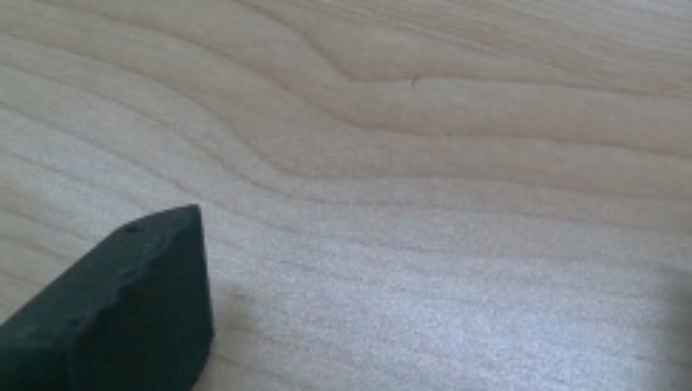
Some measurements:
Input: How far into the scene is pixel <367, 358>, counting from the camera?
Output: 10.6 cm
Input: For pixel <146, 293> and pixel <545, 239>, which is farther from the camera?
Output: Pixel <545, 239>
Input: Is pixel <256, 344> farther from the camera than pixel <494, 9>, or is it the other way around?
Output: Pixel <494, 9>
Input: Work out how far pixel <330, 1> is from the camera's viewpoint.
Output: 14.1 cm
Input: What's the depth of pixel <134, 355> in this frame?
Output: 7.3 cm
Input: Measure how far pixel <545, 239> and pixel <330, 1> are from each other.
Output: 7.2 cm
